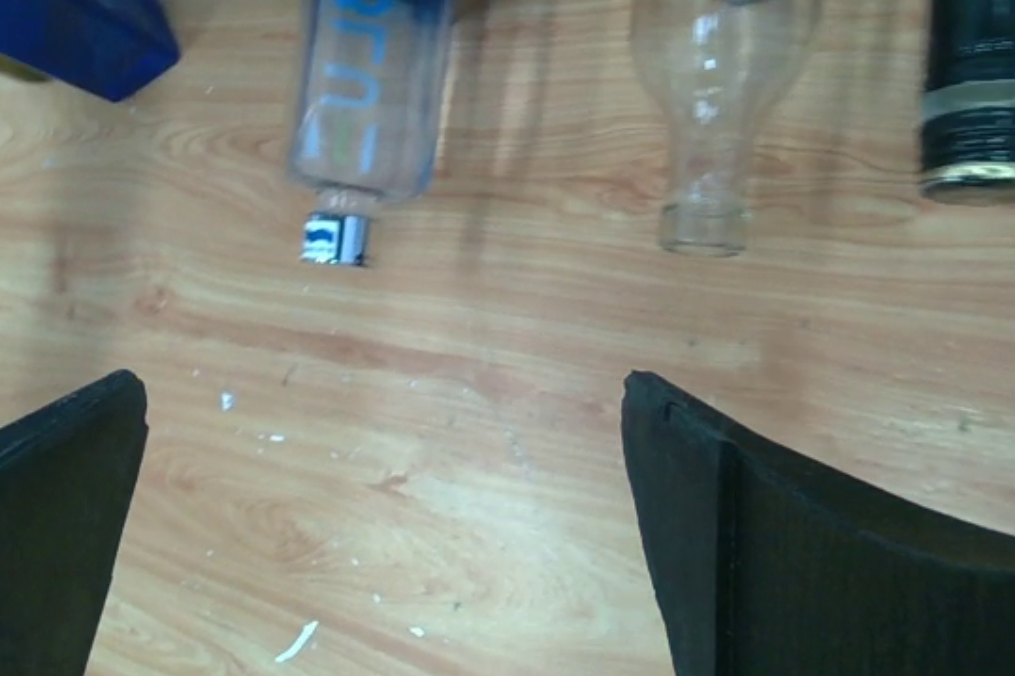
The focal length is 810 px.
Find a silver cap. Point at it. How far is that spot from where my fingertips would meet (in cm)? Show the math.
Where the fingertips would meet: pixel (381, 392), depth ~ 14.9 cm
Silver cap: pixel (336, 232), depth ~ 34.7 cm
Forward = object depth - fingertip depth = 34.7 - 14.9 = 19.8 cm
Right of the fingertips ~ -2.7 cm
Down from the fingertips ~ -4.2 cm
Straight-line distance = sqrt(forward**2 + right**2 + down**2) = sqrt(19.8**2 + (-2.7)**2 + (-4.2)**2) = 20.4 cm
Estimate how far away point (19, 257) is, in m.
0.564
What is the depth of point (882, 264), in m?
0.325
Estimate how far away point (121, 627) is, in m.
0.479
